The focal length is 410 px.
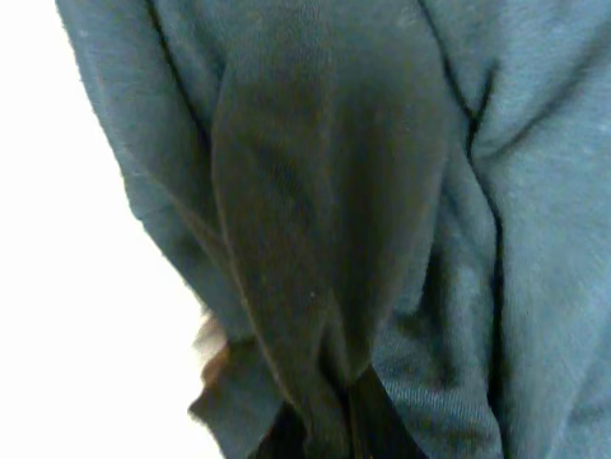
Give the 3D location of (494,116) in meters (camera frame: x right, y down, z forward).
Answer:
(0.051, -0.031, 0.108)

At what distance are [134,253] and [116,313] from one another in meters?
0.021

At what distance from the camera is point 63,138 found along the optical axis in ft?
0.394

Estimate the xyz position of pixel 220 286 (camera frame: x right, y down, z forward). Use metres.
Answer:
(-0.026, 0.018, 0.130)

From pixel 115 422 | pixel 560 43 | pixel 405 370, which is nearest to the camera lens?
pixel 560 43

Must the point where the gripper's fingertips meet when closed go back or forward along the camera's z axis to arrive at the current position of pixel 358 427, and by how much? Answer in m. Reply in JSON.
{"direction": "back", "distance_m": 0.034}

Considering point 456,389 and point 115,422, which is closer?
point 456,389

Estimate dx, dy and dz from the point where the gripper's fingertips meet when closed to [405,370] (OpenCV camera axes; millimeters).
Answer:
(23, 8, 27)

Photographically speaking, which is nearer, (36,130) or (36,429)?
(36,130)

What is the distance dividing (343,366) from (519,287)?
0.207 ft

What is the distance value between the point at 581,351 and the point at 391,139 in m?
0.087

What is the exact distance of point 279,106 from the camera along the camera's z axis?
113mm

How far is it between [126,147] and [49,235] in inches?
1.47

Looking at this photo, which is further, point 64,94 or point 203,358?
point 203,358

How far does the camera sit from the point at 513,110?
108 millimetres

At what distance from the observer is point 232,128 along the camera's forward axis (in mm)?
114

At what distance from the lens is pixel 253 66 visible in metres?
0.112

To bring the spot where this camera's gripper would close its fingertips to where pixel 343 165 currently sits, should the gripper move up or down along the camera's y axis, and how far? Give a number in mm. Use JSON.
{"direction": "up", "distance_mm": 52}

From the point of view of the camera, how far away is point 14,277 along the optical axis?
128mm

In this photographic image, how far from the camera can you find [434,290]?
0.120m

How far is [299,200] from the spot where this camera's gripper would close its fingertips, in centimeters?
4.7

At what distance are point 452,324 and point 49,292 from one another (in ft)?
0.400

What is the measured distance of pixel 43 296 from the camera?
0.428 ft

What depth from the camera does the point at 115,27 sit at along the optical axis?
0.112m

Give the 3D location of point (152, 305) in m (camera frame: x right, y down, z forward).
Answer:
(-0.048, 0.024, 0.134)

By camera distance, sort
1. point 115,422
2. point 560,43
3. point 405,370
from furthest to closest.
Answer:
1. point 115,422
2. point 405,370
3. point 560,43

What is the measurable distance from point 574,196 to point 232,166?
3.82 inches
